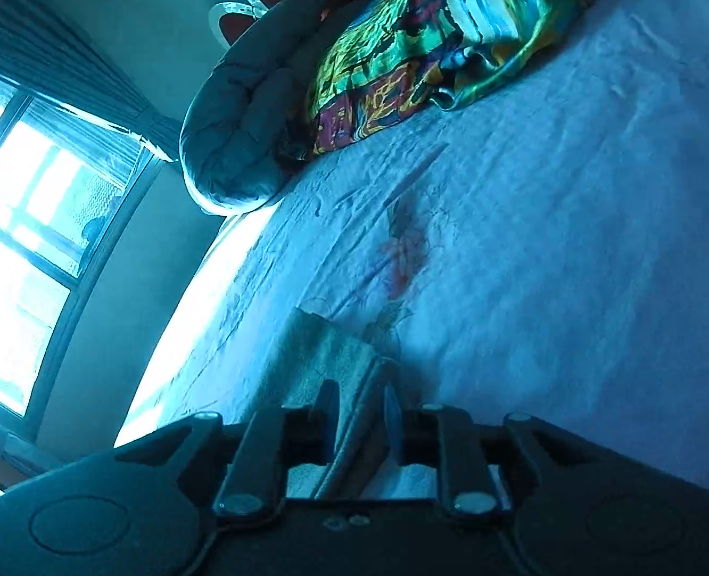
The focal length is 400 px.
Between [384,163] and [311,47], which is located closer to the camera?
[384,163]

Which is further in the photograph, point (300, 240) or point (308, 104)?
point (308, 104)

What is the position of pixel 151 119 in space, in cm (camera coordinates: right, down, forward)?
(-91.3, -76.1, 149.7)

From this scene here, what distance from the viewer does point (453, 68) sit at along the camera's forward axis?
0.300 meters

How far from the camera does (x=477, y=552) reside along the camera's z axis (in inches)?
1.76

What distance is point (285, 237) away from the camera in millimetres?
519

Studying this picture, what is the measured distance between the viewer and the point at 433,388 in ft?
0.562

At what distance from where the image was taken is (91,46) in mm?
1306

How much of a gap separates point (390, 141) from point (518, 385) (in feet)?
1.076

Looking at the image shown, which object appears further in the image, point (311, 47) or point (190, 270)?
point (190, 270)

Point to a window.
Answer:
[2,265]

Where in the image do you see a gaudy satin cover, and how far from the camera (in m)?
[438,36], 0.332 m

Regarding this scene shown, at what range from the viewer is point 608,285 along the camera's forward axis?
12.6cm

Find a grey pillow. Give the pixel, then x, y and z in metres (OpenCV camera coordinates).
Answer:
(242, 121), at (-0.218, -0.325, 0.705)

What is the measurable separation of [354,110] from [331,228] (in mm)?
191

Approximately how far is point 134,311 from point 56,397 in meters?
0.618

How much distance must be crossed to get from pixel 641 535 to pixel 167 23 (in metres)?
1.883

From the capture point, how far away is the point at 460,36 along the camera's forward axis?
31.0 centimetres

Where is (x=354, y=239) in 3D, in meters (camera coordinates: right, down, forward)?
(0.000, -0.040, 0.324)

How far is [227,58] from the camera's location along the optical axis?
2.184 ft
